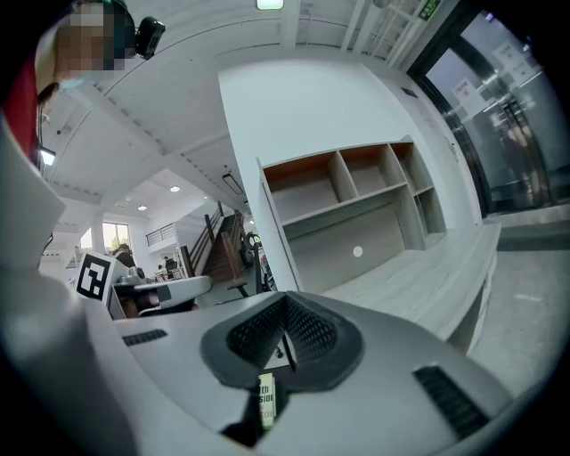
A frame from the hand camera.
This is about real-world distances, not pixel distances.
Query: Judging from the image, how far is pixel (351, 120) from pixel (184, 274)?
Result: Approximately 178.6in.
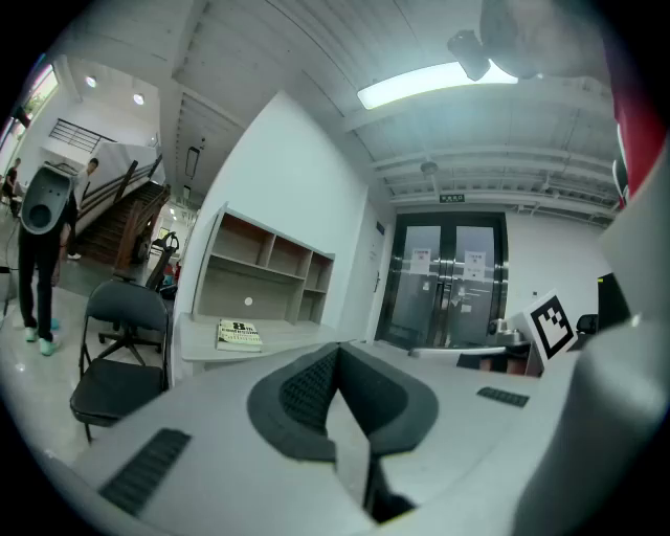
Query: Judging from the image, how far is pixel (359, 187) from the book located at (239, 333)?
Result: Approximately 71.6in.
